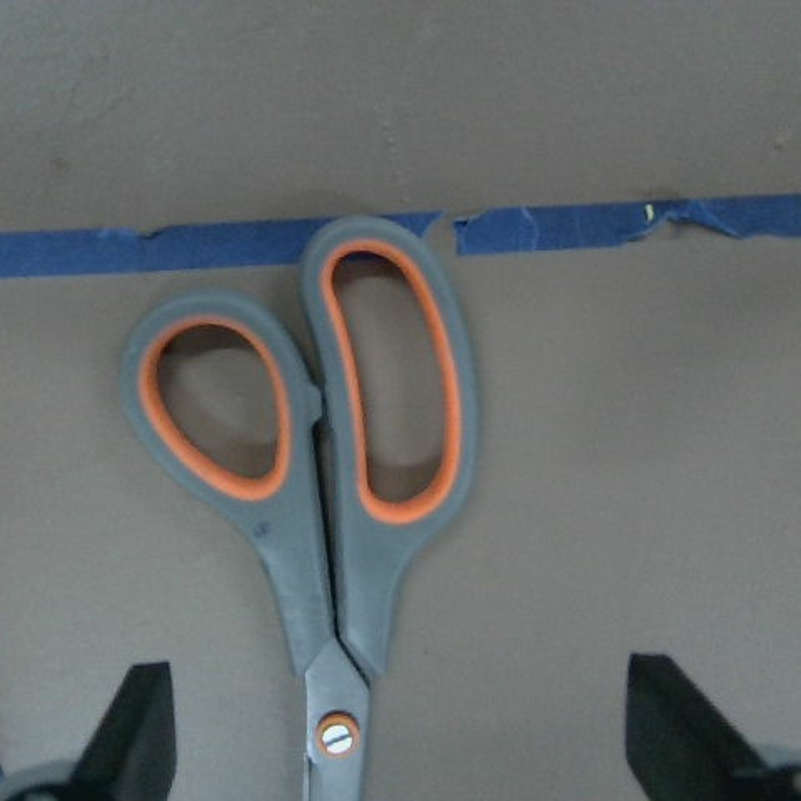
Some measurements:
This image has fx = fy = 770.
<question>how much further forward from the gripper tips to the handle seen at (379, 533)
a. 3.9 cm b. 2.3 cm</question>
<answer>b.</answer>
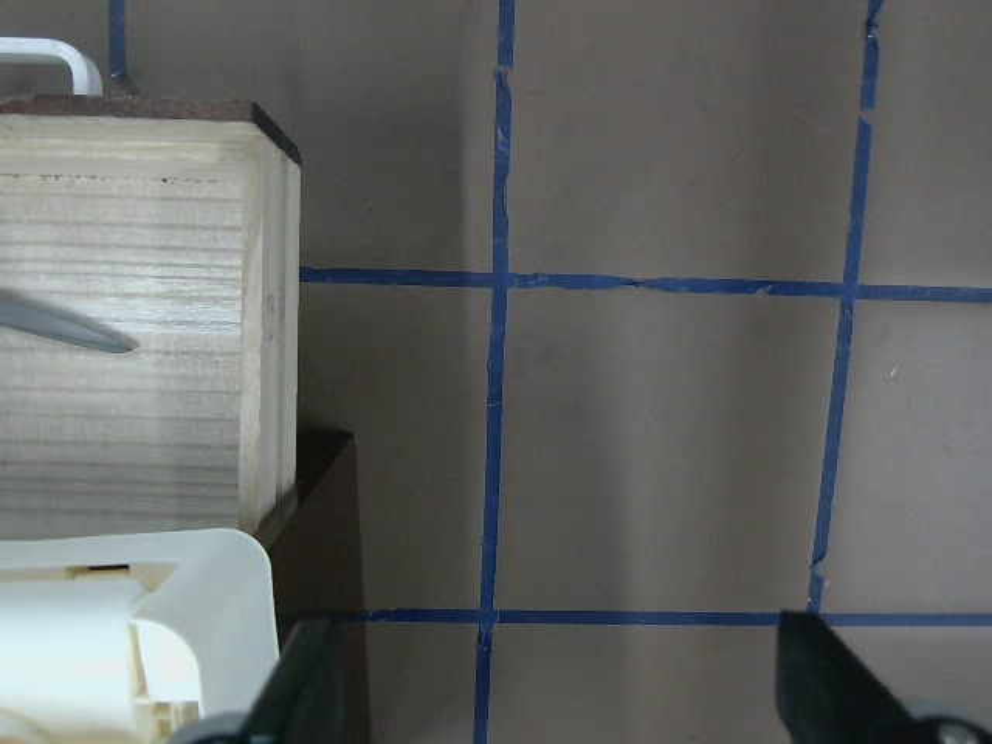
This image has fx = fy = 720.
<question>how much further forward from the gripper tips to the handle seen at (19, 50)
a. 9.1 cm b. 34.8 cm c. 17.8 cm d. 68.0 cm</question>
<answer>c.</answer>
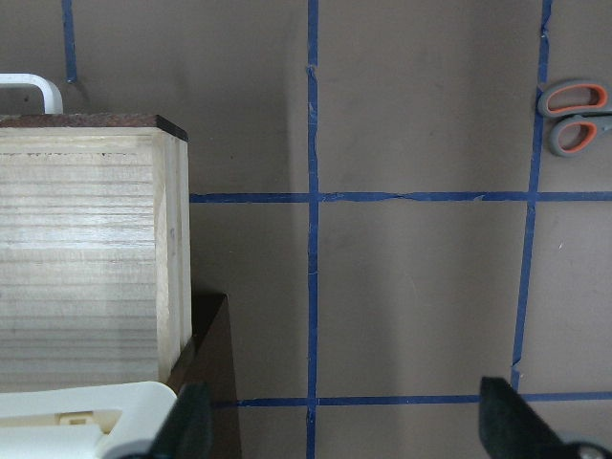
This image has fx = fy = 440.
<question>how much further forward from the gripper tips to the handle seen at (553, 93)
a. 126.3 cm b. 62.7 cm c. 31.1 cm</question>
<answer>c.</answer>
